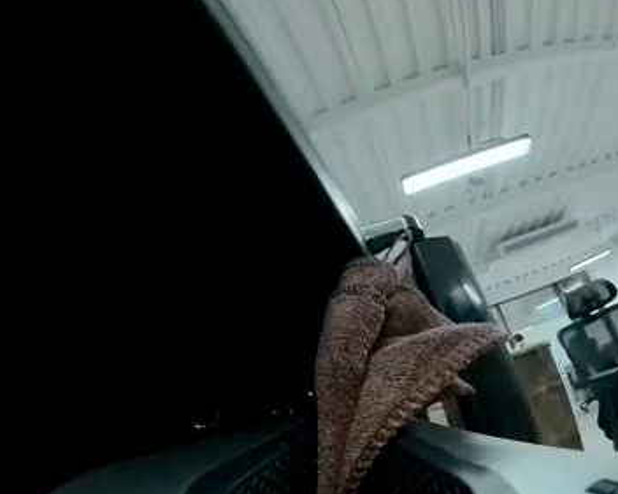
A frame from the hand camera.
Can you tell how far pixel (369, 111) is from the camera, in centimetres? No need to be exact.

179 centimetres.

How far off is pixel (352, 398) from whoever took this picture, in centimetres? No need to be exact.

8 centimetres.

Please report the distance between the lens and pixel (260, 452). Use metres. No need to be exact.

0.07 metres.

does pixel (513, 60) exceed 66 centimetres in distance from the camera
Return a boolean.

True

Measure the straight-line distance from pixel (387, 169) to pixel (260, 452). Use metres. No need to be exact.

2.46 metres.

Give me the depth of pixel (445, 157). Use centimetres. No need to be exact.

219 centimetres.

